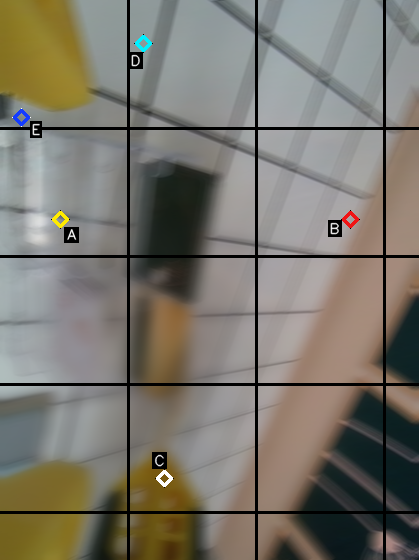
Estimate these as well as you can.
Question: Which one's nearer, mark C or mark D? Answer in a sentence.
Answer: Mark C is closest.

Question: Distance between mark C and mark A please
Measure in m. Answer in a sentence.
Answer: They're about 0.208 metres apart.

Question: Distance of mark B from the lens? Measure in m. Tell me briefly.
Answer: Close to 0.551 metres.

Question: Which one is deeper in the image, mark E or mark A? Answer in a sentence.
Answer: My answer is mark A.

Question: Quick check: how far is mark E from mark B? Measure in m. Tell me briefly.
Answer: roughly 0.463 metres

